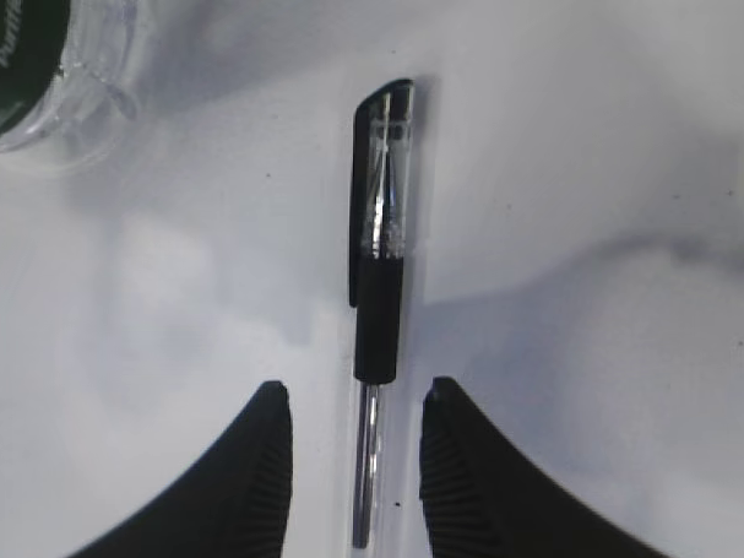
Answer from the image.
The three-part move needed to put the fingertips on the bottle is 5.5 centimeters to the left, 6.3 centimeters up and 1.7 centimeters forward.
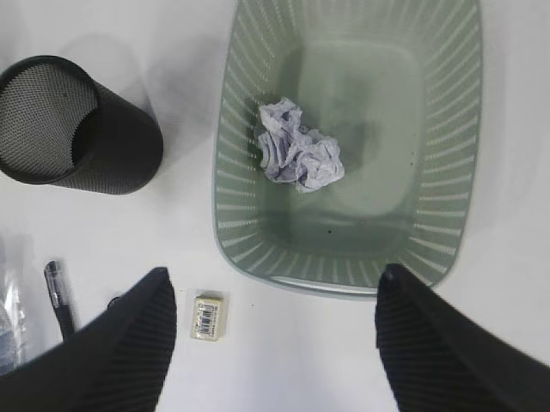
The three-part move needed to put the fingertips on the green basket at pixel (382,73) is 9.4 centimeters to the right, 1.7 centimeters up and 24.8 centimeters forward.
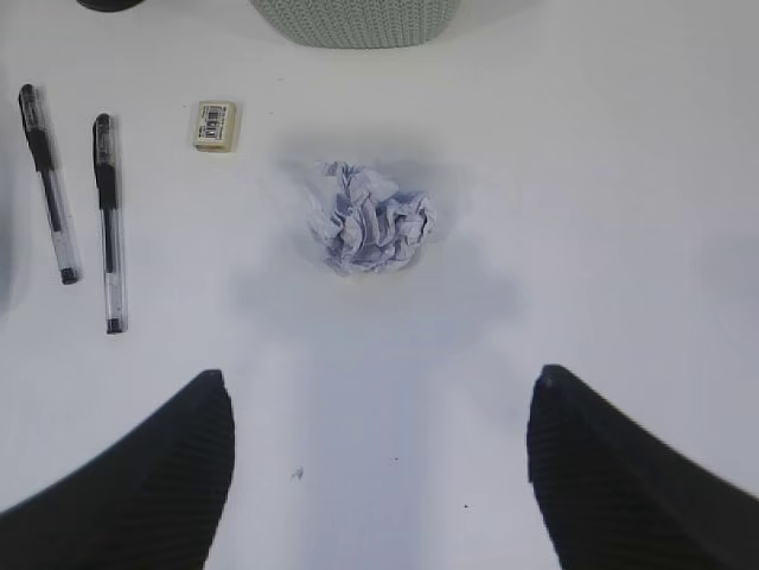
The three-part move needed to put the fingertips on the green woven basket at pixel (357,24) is 0.6 centimeters to the left, 5.8 centimeters up and 28.0 centimeters forward.
